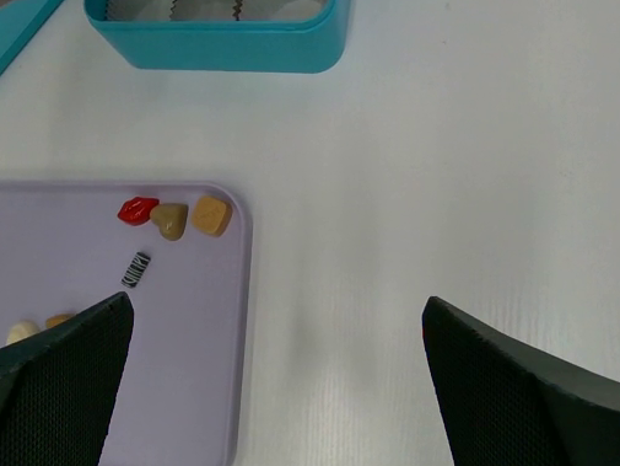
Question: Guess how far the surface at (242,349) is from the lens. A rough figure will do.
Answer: 33 cm

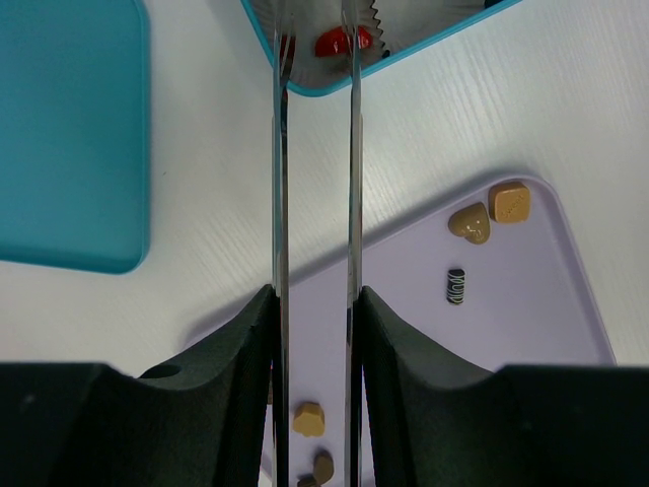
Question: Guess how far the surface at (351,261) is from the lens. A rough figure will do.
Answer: 29 cm

